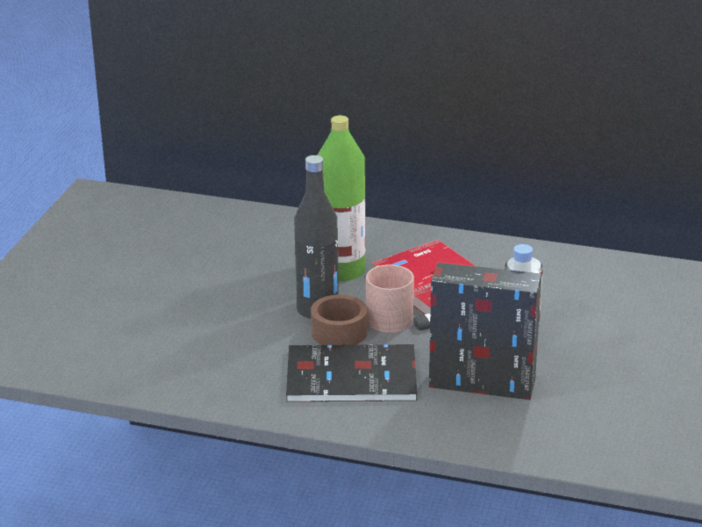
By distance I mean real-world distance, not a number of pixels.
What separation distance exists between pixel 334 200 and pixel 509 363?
48.2 centimetres

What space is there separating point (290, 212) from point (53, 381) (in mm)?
696

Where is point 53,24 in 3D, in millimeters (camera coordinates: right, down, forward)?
(-1115, -897, 6009)

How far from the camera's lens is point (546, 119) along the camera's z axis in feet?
10.29

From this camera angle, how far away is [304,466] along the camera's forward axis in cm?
370.2

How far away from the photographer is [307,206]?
2.77 metres

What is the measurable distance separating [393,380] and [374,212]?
74.7 centimetres

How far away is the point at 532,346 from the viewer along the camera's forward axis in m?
2.59

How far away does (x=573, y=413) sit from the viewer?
8.571ft

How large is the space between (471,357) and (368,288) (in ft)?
0.88

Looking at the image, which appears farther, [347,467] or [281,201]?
[347,467]

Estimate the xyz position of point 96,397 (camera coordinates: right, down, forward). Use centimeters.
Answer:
(-42.2, 22.3, 266.2)

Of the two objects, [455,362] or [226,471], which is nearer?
[455,362]

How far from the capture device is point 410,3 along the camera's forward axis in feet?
10.15

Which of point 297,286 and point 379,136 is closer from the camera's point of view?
point 297,286

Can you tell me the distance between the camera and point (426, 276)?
2939 mm

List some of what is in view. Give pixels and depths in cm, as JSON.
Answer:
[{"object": "plug", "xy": [422, 321], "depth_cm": 281.8}]

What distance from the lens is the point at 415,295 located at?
288.2 cm
